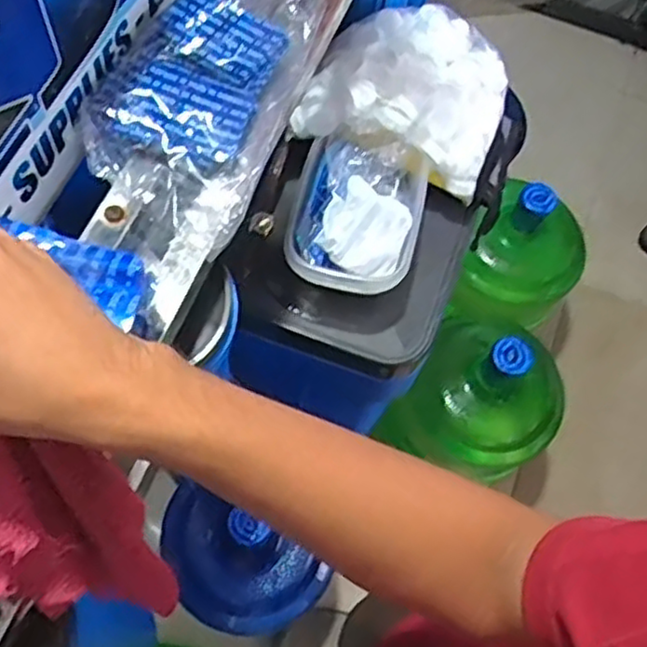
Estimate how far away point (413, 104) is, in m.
0.711
